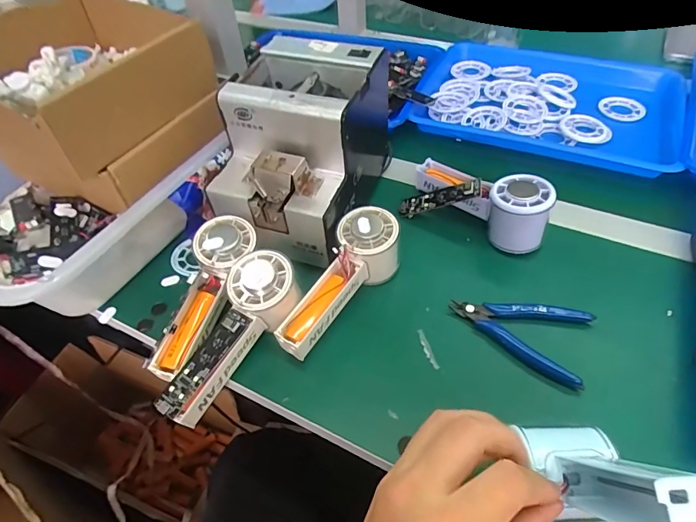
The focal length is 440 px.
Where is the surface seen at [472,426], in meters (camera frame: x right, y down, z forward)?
(0.067, 0.090, 0.237)

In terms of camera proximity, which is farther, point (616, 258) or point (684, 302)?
point (616, 258)

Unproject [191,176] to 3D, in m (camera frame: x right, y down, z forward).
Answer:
(-0.150, -0.081, 0.420)

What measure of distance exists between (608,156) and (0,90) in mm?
646

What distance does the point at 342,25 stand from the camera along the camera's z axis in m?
0.79

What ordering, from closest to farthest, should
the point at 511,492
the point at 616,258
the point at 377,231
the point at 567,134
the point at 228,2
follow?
1. the point at 511,492
2. the point at 377,231
3. the point at 616,258
4. the point at 228,2
5. the point at 567,134

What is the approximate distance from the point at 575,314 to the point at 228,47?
479 mm

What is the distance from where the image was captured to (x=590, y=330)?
38.7 centimetres

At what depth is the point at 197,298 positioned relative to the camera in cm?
38.5

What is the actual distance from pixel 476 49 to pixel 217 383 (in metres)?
0.65

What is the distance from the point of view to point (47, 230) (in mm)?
410

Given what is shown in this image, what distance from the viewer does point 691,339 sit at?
372 millimetres

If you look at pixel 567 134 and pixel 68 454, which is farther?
pixel 68 454

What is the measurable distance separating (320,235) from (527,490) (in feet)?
0.83

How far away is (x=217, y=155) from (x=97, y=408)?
2.844ft

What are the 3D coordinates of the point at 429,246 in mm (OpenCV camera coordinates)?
(85, -16, 455)

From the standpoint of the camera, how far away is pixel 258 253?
0.38m

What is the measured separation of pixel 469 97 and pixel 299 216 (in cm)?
36.5

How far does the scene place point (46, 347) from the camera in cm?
90.4

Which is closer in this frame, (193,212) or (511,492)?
(511,492)

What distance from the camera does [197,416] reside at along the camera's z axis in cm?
34.6

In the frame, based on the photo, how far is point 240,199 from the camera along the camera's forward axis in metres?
0.40

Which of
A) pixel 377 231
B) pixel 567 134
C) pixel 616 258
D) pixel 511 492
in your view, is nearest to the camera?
pixel 511 492
